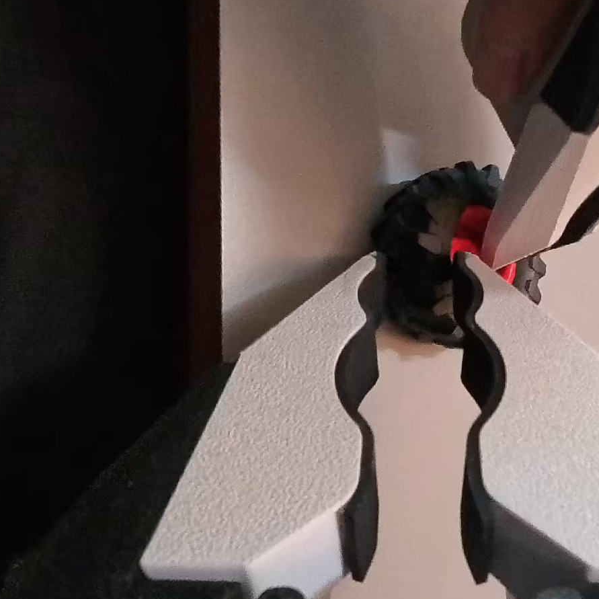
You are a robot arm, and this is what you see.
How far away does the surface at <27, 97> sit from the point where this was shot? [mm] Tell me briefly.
It's roughly 182 millimeters from the lens.
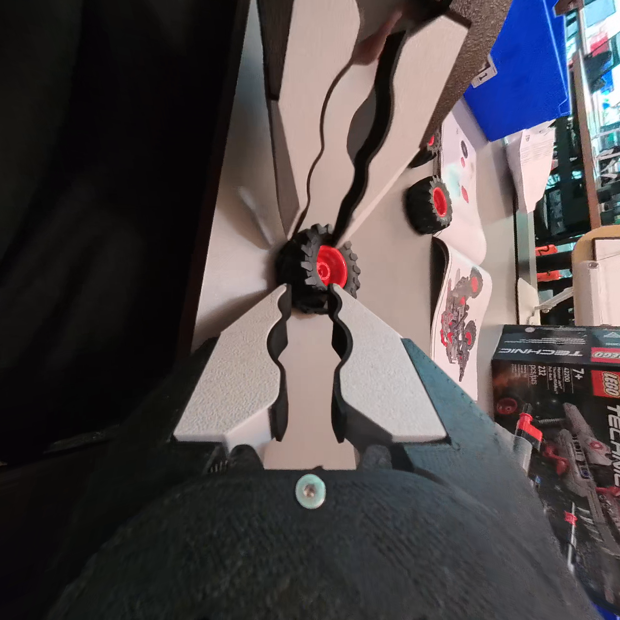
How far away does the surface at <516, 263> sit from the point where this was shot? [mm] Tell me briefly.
It's roughly 531 millimeters from the lens.
